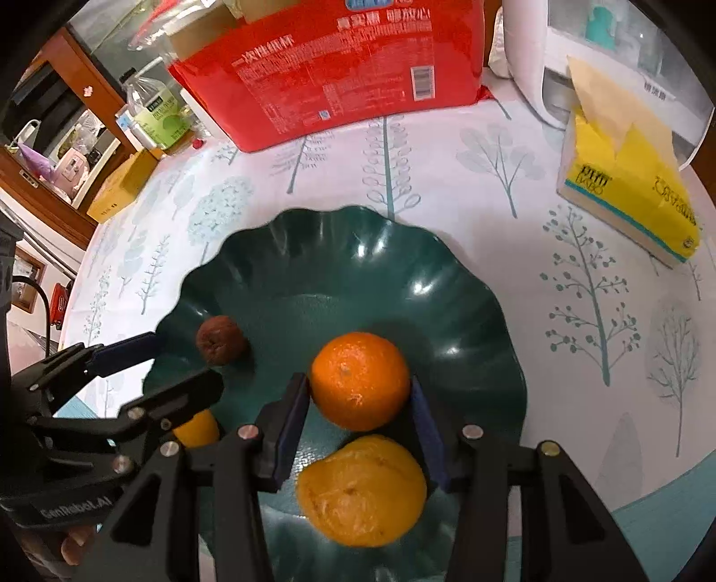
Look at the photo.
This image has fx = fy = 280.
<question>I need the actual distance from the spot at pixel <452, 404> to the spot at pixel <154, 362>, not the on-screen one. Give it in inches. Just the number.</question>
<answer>7.9</answer>
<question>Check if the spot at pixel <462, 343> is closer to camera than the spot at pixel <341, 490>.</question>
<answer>no</answer>
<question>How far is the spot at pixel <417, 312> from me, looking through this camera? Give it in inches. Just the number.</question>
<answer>5.6</answer>
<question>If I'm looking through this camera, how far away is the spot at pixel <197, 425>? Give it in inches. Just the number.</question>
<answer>5.1</answer>
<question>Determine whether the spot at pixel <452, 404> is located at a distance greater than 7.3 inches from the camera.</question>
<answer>no</answer>
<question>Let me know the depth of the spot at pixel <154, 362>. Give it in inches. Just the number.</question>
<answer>6.3</answer>
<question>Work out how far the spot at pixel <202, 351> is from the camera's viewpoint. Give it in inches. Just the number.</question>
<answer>5.8</answer>
